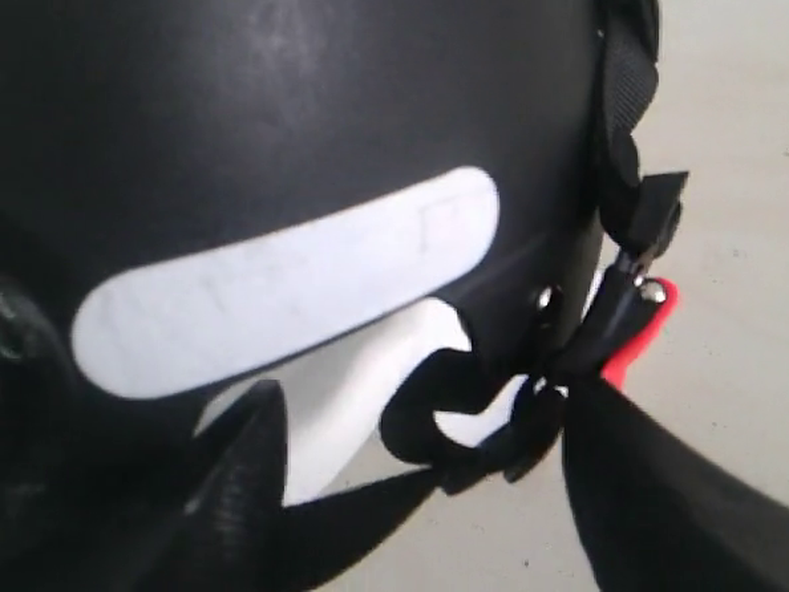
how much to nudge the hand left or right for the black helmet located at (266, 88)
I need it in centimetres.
1.9 cm left
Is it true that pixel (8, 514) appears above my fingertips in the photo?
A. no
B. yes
A. no
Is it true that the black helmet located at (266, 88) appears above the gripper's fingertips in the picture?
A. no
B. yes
B. yes
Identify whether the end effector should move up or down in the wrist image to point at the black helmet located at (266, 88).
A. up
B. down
A. up
